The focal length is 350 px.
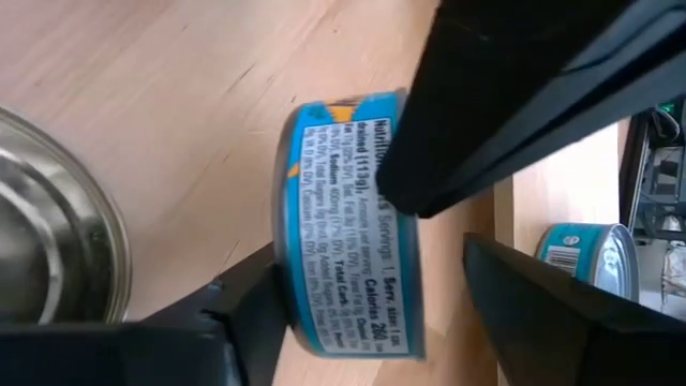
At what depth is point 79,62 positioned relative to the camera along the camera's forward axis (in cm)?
11.4

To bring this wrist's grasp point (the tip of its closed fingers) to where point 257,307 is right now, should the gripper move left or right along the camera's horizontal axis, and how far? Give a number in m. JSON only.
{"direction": "left", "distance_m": 0.028}

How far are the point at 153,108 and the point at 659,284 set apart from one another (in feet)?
14.74

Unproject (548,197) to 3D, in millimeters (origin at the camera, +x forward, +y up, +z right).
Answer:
(231, -3, 139)

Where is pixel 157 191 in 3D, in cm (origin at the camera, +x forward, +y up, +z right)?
(12.8, 0.1, -6.8)

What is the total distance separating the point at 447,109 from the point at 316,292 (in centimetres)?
5.0

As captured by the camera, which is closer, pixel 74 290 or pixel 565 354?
pixel 565 354

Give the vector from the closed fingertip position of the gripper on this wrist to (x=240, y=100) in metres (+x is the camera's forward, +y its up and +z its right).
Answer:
(0.039, 0.058, -0.053)

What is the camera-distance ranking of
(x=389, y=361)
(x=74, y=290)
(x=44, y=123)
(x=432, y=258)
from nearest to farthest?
(x=74, y=290)
(x=44, y=123)
(x=389, y=361)
(x=432, y=258)

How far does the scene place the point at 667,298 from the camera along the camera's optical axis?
10.596 ft

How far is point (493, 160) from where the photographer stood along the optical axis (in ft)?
0.21

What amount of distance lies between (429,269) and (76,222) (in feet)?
0.63

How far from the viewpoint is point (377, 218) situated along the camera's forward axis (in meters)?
0.08

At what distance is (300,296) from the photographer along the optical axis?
0.275 feet

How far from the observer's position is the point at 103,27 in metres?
0.12

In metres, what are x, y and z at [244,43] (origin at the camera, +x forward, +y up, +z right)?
(0.149, 0.064, -0.041)

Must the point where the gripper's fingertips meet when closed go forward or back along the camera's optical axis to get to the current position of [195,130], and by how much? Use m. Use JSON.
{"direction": "forward", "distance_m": 0.028}

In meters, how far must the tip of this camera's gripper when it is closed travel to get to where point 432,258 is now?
0.13

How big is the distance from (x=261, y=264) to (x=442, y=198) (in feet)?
0.14

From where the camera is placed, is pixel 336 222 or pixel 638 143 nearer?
pixel 336 222

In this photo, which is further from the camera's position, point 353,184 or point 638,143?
point 638,143

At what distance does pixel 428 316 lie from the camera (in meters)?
0.22

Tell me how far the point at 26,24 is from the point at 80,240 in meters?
0.08

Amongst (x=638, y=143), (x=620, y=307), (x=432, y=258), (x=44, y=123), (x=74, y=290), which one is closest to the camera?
(x=620, y=307)

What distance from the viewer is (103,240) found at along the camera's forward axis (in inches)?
3.39

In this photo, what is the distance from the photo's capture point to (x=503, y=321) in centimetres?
8.3

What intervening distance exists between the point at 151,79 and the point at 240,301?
3.99 inches
